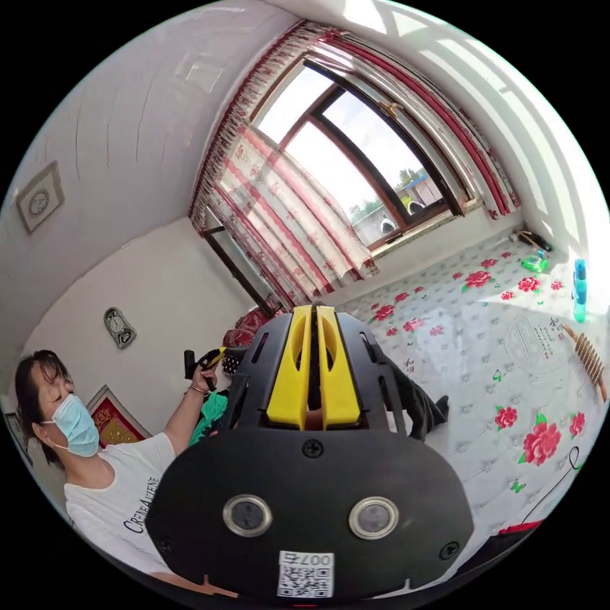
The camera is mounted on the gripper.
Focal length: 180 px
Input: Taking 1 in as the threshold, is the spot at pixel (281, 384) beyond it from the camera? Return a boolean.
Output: true
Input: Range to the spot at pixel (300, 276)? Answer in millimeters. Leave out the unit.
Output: 2190
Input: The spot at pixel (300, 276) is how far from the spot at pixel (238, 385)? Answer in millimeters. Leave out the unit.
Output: 2173
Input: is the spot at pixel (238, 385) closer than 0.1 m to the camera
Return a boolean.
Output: true
